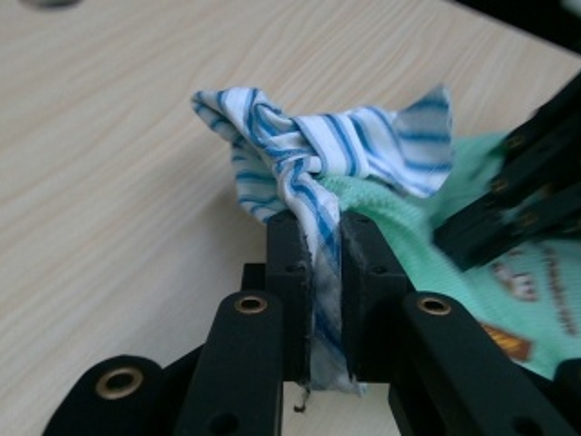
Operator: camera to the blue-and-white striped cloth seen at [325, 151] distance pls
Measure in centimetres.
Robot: Its depth is about 13cm.
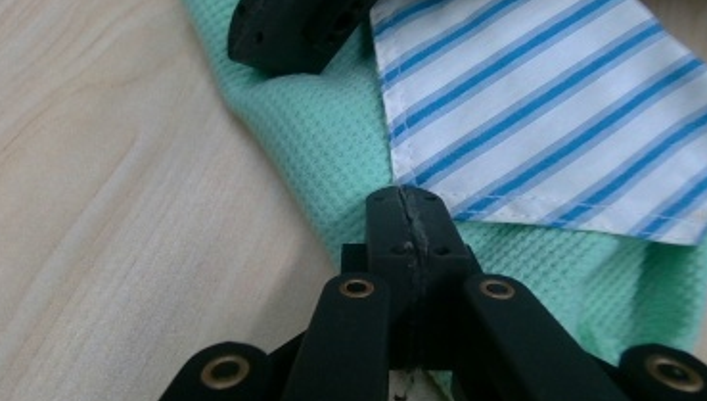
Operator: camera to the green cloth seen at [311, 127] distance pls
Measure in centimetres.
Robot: Its depth is about 9cm.
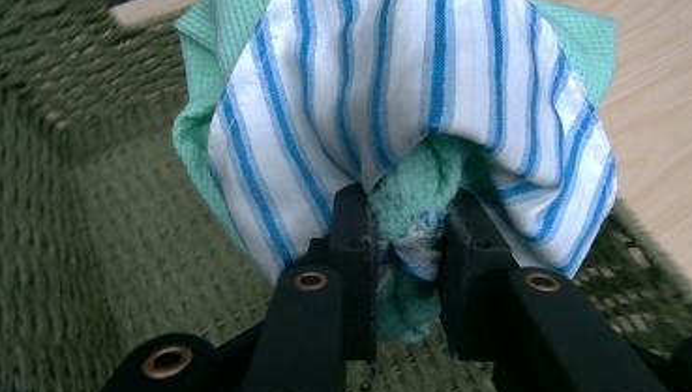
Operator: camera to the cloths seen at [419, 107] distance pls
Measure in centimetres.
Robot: Its depth is about 8cm.
